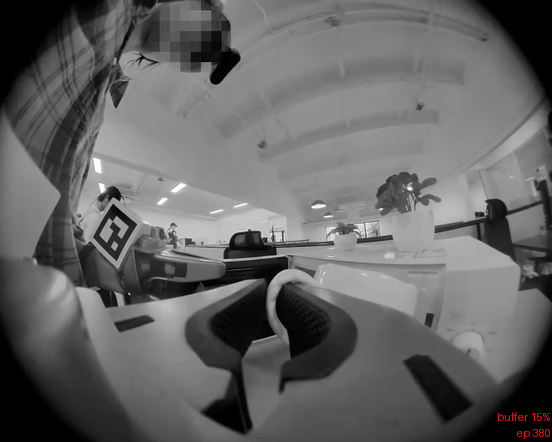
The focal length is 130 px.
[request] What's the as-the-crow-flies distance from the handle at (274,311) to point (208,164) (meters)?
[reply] 3.17
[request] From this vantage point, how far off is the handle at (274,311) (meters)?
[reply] 0.10
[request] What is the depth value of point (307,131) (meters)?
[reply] 2.80
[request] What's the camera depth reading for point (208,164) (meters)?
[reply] 2.57
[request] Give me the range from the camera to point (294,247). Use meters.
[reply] 1.07
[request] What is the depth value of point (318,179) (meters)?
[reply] 4.61
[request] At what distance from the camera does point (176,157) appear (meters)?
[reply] 1.95
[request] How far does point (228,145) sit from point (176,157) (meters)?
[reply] 1.30
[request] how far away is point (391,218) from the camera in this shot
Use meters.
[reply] 0.20
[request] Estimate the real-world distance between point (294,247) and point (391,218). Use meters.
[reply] 0.90
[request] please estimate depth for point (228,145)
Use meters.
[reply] 2.85
